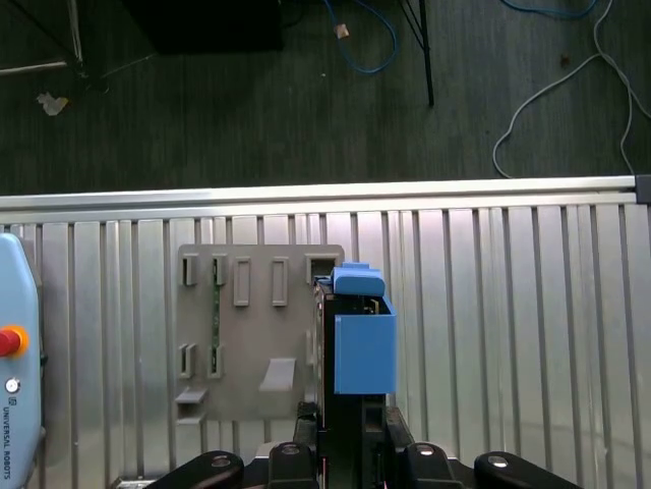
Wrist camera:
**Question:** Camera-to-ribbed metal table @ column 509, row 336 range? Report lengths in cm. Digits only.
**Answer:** 51.9

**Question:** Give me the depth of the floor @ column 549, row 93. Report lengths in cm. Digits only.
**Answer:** 139.3

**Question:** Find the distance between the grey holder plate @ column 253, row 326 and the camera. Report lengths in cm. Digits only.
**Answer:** 49.6

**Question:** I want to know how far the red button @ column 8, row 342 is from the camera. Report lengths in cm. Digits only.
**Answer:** 43.6

